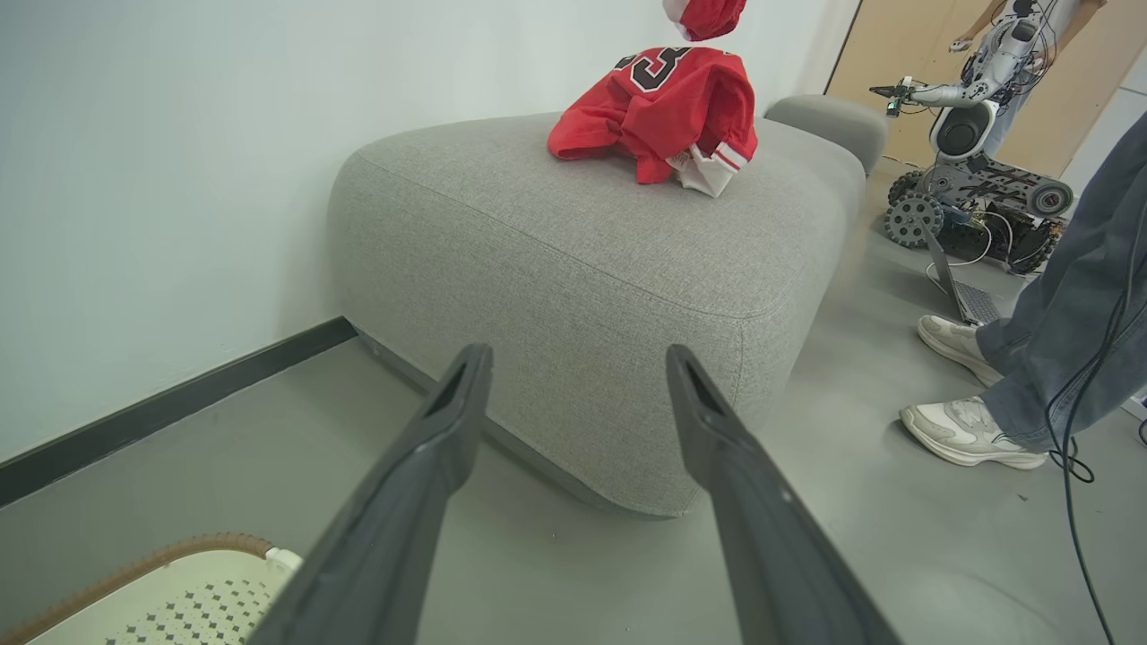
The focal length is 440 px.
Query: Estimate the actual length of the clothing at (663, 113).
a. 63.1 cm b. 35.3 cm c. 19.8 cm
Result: c
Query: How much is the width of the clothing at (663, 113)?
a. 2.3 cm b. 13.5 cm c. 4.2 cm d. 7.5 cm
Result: b
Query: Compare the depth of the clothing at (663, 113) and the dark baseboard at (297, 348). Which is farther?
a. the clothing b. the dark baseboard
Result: b
